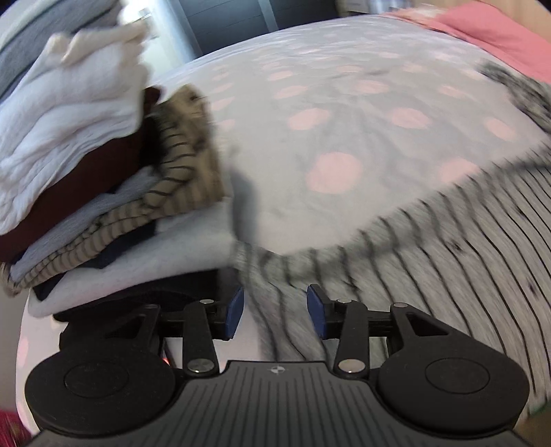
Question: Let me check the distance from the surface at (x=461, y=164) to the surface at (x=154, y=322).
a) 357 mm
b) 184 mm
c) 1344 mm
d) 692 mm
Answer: a

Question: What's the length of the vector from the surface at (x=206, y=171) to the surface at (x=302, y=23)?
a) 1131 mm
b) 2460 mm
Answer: b

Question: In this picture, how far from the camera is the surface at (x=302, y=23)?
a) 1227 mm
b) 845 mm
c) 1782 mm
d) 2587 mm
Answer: c

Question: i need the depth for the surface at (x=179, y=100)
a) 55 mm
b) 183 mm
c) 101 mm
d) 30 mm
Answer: b

